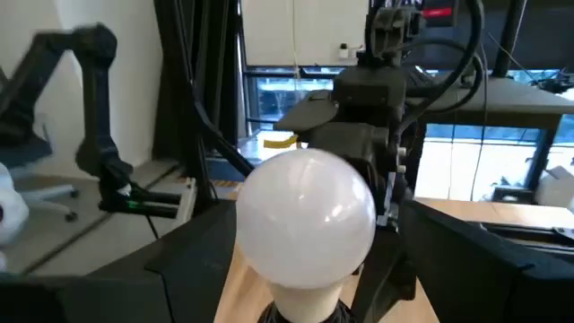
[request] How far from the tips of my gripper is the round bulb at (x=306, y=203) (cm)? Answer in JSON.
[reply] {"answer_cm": 0.6}
